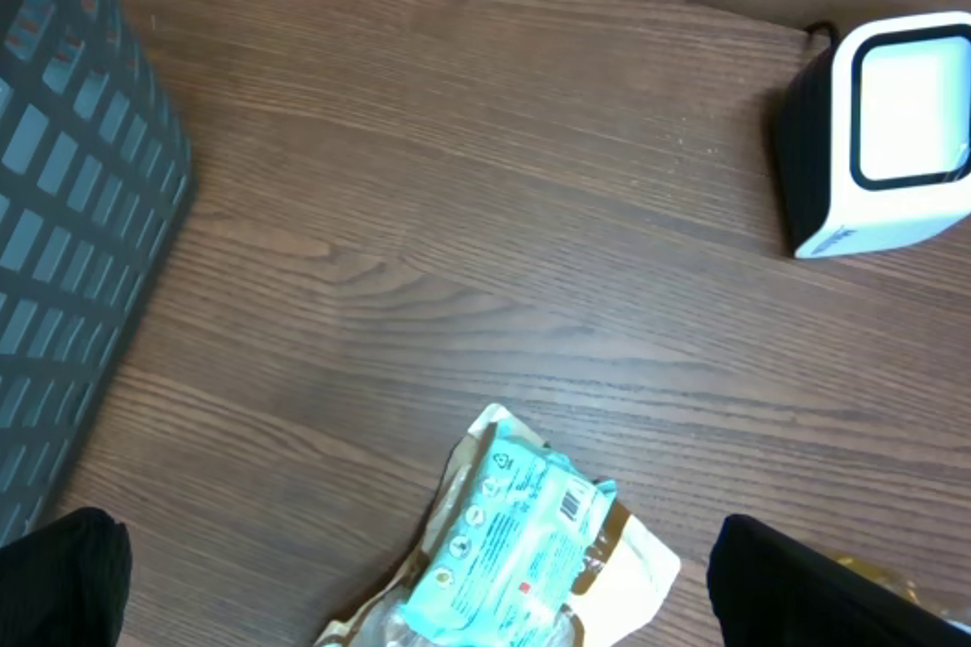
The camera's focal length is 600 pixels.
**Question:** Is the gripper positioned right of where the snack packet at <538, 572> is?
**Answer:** Nope.

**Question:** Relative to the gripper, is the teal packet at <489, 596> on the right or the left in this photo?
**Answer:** right

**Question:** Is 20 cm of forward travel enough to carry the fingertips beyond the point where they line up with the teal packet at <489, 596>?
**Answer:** Yep.

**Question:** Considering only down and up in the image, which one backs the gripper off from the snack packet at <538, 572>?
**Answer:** up

